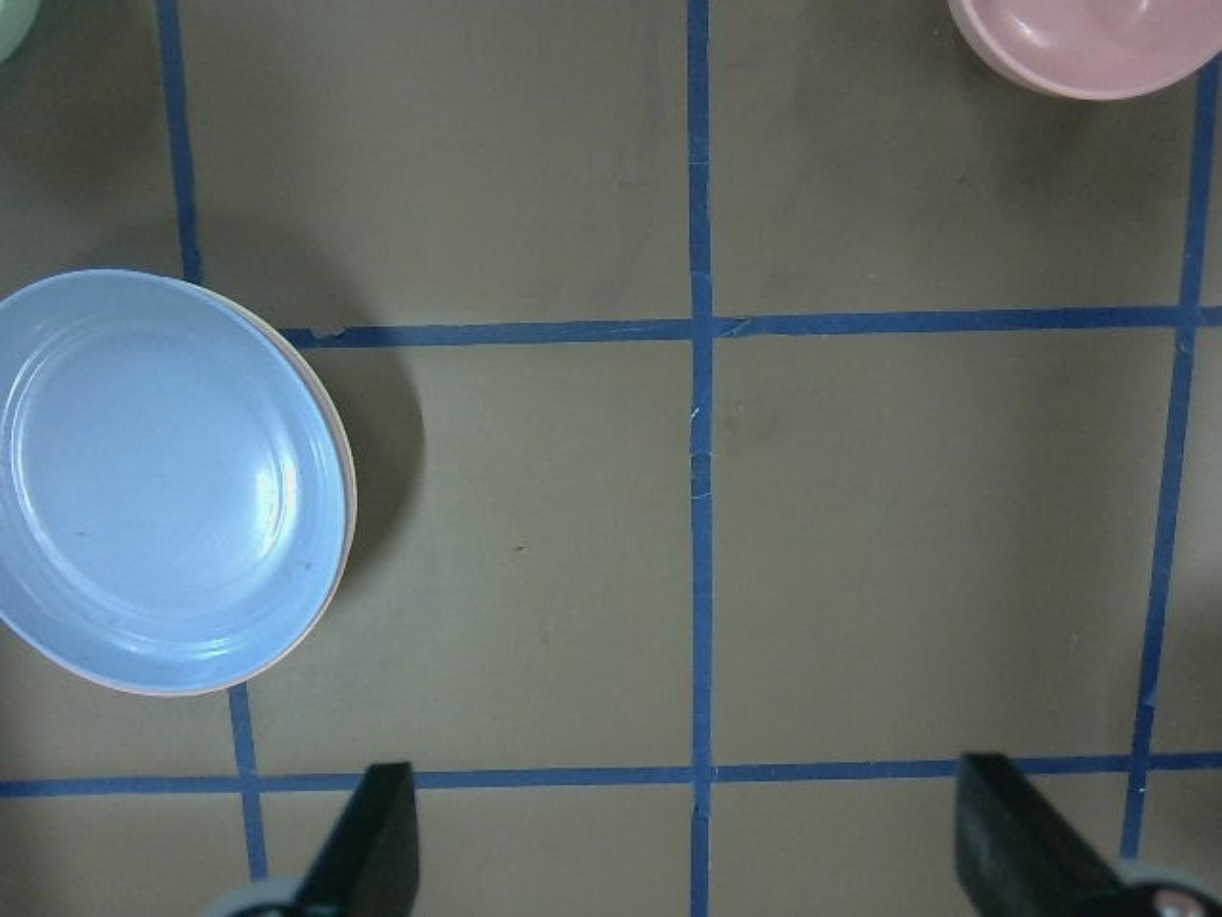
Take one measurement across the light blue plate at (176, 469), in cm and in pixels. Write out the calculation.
Physical span ≈ 20.3 cm
Opposite edges: (177, 281), (177, 694)
Span in pixels = 694 - 281 = 413 px
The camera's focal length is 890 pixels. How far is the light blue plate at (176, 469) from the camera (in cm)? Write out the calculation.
Distance = focal length · physical span / span in pixels = 890 · 20.3 / 413 = 43.7 cm
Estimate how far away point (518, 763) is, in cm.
48.1
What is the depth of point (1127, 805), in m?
0.484
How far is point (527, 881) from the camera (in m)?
0.495
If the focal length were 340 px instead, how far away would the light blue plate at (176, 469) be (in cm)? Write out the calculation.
Distance = focal length · physical span / span in pixels = 340 · 20.3 / 413 = 16.7 cm
